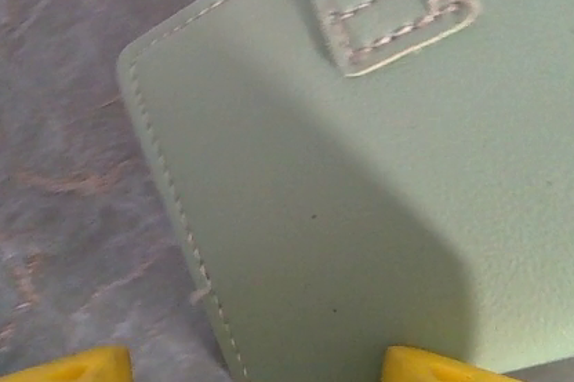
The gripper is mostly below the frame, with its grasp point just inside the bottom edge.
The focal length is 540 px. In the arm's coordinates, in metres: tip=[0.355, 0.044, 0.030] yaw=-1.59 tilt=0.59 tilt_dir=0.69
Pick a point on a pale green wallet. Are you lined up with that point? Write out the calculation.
Pale green wallet: at (431, 162)
Going straight down, the gripper lands at: (271, 361)
Gap right in the picture ≈ 0.027 m
Gap up in the picture ≈ 0.037 m
Picture right, in the arm's axes = (cos(yaw), sin(yaw)) = (cos(-1.59), sin(-1.59)) = (-0.019, -1.000)
Picture up, in the arm's axes = (-sin(yaw), cos(yaw)) = (1.000, -0.019)
Move = gap right × picture right + gap up × picture up = 0.027 × (-0.019, -1.000) + 0.037 × (1.000, -0.019) = (0.036, -0.028) m
Target = tip + move = (0.355, 0.044) + (0.036, -0.028) = (0.391, 0.016) m
Length of the move = √(0.036² + (-0.028)²) = 0.046 m
Lined up (within 0.02 m)? 0.046 ≥ 0.02, so no
